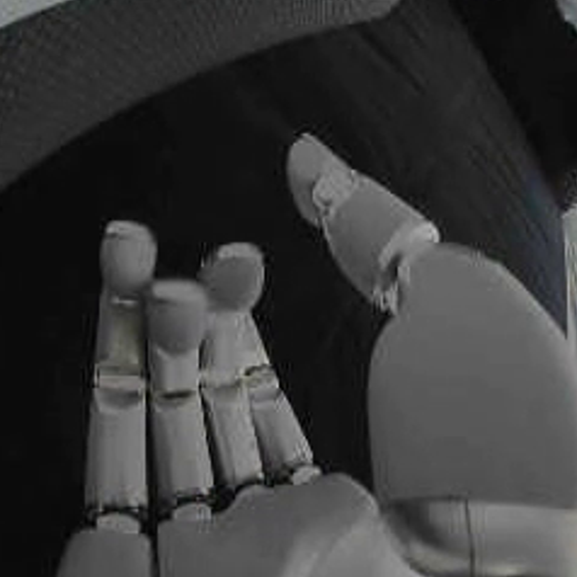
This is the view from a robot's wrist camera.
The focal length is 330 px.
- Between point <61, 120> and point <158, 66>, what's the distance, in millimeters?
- Around 97 millimeters, point to point.
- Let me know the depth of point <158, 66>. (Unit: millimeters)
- Looks like 262 millimeters.
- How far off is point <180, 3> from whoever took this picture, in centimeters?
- 21.6 centimeters, roughly.
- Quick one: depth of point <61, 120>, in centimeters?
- Estimated at 21.0 centimeters.
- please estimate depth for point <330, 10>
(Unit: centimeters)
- Around 45.1 centimeters.
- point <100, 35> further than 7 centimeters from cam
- yep
